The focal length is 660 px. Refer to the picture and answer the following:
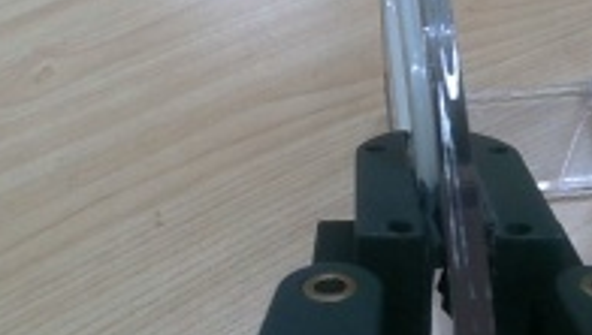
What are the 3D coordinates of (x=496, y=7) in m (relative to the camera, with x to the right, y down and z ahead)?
(0.084, -0.067, 0.268)

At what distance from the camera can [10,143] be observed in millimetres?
265

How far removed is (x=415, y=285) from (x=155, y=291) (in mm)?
154

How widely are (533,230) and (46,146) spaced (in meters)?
0.219

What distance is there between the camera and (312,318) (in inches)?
2.79

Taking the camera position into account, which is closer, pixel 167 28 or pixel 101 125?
pixel 101 125

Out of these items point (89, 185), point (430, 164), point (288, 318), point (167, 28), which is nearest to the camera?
point (288, 318)

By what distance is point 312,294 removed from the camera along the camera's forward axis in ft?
0.248

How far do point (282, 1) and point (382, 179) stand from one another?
0.203 m

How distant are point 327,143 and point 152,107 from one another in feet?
0.234

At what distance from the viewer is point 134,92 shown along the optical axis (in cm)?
27.0

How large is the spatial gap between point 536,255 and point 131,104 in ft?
0.698

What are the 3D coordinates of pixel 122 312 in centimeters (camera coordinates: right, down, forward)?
(-5.5, 4.7, 21.9)

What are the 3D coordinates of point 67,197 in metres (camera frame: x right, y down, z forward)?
(-0.080, 0.011, 0.247)

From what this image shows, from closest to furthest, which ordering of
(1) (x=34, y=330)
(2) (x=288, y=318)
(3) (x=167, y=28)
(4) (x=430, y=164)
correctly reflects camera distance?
1. (2) (x=288, y=318)
2. (4) (x=430, y=164)
3. (1) (x=34, y=330)
4. (3) (x=167, y=28)

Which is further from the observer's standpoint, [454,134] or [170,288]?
[170,288]

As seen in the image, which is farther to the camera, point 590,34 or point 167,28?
point 167,28

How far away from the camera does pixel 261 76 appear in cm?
26.5

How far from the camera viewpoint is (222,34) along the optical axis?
28.0 centimetres

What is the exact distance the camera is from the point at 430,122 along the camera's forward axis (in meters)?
0.092

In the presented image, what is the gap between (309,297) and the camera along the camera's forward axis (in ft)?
0.246

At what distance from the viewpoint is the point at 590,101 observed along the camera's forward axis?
9.27 inches

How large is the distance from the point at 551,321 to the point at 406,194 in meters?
0.029
